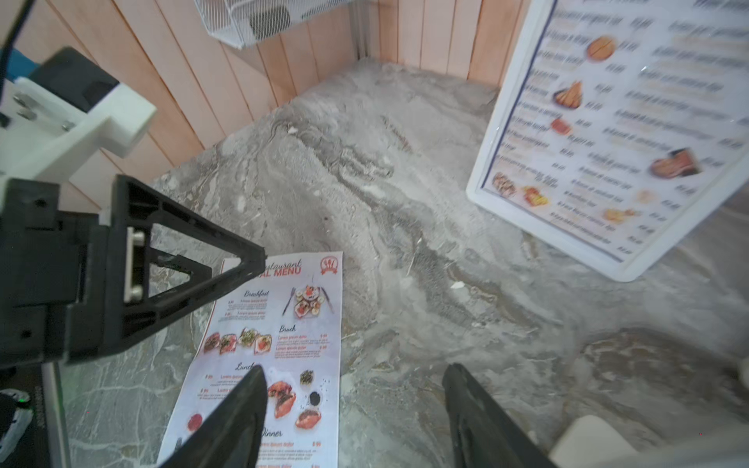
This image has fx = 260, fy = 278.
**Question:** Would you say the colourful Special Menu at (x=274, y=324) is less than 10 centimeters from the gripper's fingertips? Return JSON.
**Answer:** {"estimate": false}

